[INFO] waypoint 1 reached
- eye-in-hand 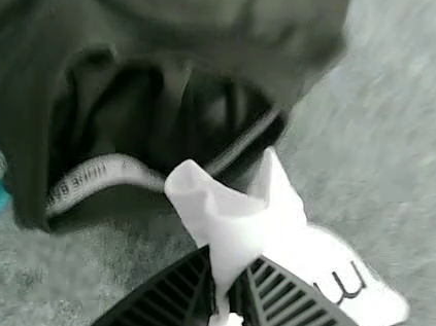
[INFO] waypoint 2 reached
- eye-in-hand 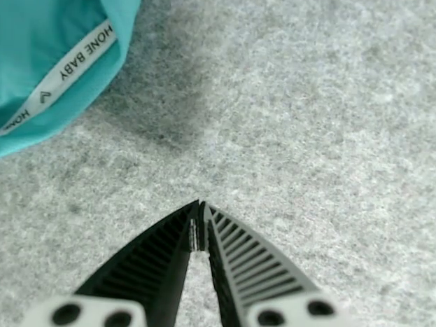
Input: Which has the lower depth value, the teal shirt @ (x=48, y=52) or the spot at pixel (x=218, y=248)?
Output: the spot at pixel (x=218, y=248)
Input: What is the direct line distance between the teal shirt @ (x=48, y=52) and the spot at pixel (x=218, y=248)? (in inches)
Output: about 3.9 inches
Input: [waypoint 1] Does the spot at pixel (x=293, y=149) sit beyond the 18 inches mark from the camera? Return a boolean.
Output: false
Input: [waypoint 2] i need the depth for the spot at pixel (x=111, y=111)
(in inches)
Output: about 5.3 inches
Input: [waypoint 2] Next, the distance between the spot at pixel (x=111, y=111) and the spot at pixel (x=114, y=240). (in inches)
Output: about 2.5 inches
